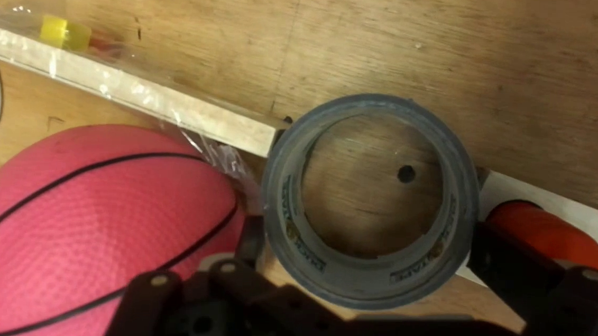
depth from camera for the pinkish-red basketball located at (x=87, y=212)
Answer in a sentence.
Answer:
Seen from the camera, the pinkish-red basketball located at (x=87, y=212) lies at a depth of 12.9 centimeters.
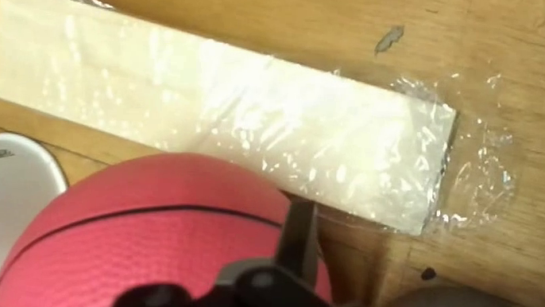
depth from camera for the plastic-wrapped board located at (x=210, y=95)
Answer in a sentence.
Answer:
Seen from the camera, the plastic-wrapped board located at (x=210, y=95) lies at a depth of 25.3 centimeters.
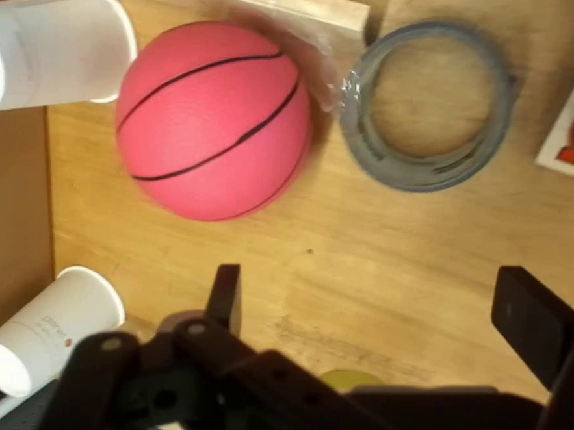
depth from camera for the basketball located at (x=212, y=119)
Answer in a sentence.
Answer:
Seen from the camera, the basketball located at (x=212, y=119) lies at a depth of 24.8 centimeters.
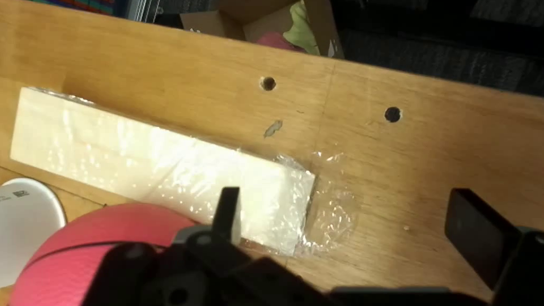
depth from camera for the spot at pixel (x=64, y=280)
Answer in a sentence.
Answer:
Seen from the camera, the spot at pixel (x=64, y=280) lies at a depth of 17.9 centimeters.
